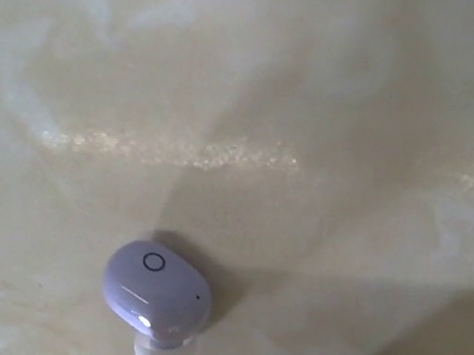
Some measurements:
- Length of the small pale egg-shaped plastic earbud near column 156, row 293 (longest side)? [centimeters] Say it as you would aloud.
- two centimetres
